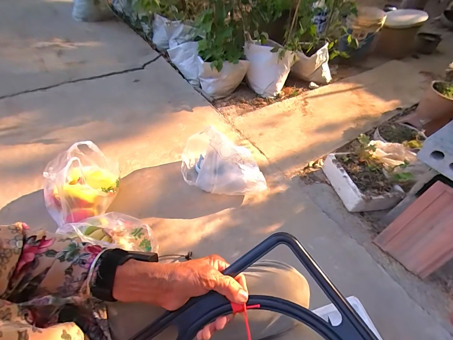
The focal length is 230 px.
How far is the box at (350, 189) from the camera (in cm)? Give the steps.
Opposite edges: (323, 161), (399, 201)
Physical size ≈ 41.6 cm
Apparent size = √((399 − 323)² + (201 − 161)²) = 86 px
Depth = focal length × physical size / apparent size = 230 × 41.6 / 86 = 111.3 cm
